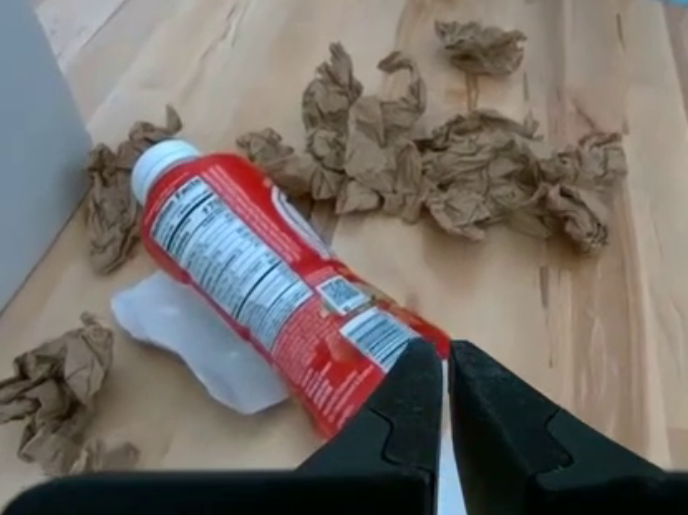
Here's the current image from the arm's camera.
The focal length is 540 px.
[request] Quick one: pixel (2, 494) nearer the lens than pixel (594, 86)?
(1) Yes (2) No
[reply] (1) Yes
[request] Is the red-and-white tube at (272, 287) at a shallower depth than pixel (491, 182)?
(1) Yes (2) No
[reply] (1) Yes
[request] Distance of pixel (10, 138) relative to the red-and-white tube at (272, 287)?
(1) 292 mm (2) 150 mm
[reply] (2) 150 mm
